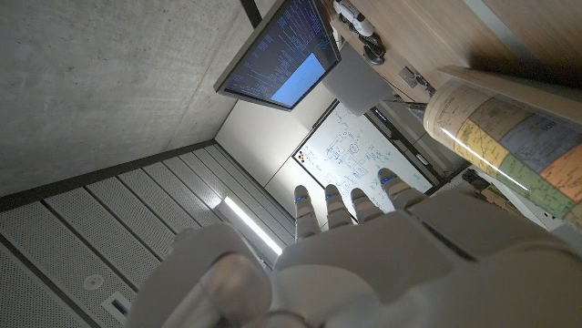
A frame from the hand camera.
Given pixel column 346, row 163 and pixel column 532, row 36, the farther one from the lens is pixel column 346, row 163.
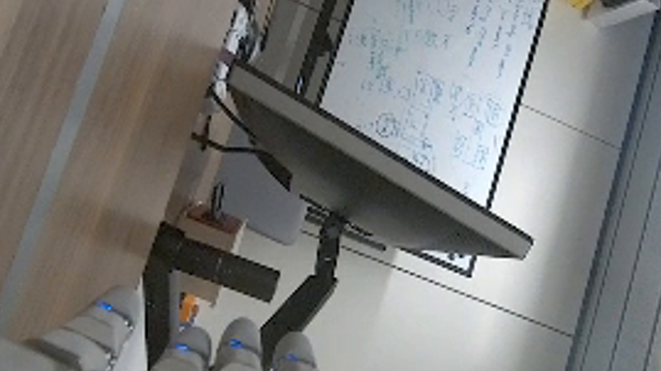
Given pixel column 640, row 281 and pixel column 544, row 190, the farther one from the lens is pixel column 544, row 190.
